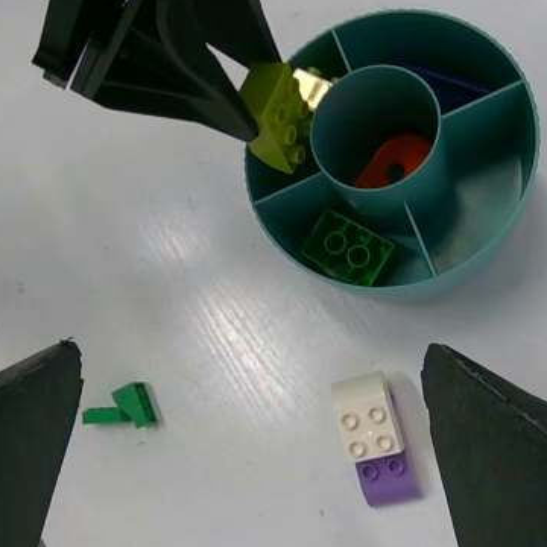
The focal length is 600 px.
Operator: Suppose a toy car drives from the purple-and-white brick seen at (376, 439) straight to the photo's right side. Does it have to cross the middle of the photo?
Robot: no
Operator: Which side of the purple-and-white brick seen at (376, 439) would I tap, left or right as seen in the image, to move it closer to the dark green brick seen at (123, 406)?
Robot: right
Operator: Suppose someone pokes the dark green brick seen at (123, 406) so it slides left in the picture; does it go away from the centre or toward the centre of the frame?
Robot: away from the centre
